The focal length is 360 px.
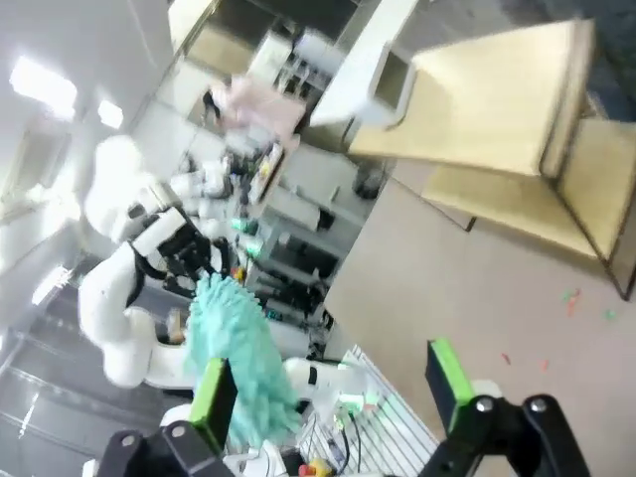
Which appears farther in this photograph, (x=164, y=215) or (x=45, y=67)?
(x=45, y=67)

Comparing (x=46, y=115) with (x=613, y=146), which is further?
(x=46, y=115)

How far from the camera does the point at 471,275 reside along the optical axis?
683 mm

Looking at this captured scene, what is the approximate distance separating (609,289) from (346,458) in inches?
32.79

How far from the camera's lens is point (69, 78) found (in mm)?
1950

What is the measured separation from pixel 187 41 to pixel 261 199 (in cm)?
383.7

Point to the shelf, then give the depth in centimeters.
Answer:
(477, 110), 34.2 centimeters

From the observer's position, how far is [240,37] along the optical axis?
15.098 ft

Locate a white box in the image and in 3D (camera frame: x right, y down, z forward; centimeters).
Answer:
(393,80), at (10.7, -23.7, 47.0)

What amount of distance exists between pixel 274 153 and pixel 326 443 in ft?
5.796

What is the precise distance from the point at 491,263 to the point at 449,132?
1.239ft

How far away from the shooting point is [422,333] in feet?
2.418

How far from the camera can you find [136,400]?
3.202 m

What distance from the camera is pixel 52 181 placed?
2.589m

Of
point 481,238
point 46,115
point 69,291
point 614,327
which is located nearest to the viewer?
point 614,327

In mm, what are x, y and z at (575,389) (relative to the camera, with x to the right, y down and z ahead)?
(387, 216, 408)

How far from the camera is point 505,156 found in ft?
0.942

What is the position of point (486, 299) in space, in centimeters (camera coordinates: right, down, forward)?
(32.2, 10.3, 63.1)

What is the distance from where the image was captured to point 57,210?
119.32 inches

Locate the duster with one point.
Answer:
[234, 343]
